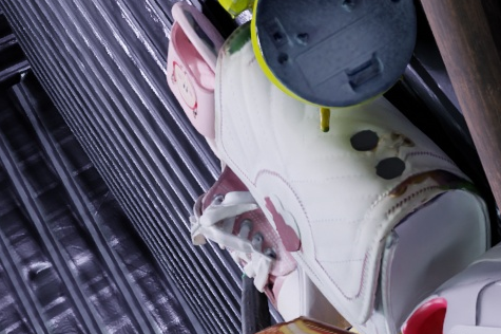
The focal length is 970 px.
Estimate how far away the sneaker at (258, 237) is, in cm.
76.3
